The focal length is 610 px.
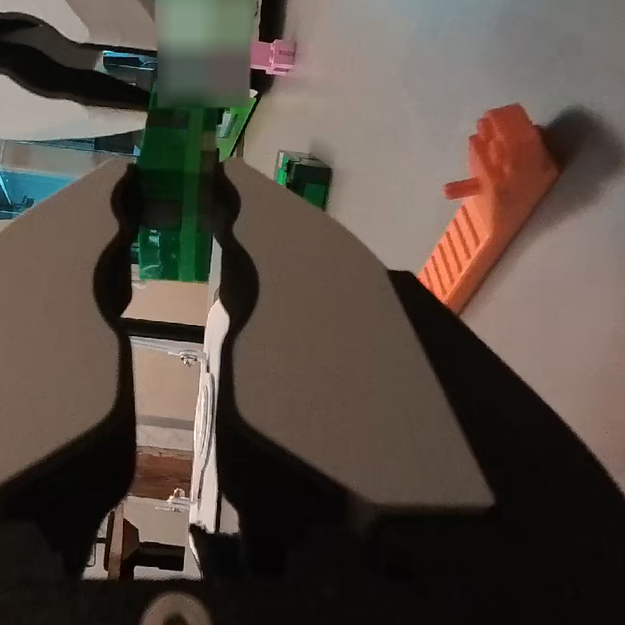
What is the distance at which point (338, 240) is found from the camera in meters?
0.104

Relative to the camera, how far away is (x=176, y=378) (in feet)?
13.035

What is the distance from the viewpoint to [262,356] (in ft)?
0.271

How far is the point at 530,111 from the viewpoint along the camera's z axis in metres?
0.143

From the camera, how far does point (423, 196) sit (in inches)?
7.50

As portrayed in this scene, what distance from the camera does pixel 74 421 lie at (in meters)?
0.069

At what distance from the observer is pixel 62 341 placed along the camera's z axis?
77 millimetres

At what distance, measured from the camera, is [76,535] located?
0.075 m

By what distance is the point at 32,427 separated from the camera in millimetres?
68
